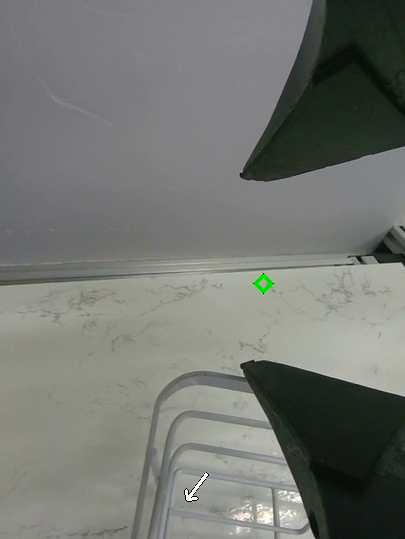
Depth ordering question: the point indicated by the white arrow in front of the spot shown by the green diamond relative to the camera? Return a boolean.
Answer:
true
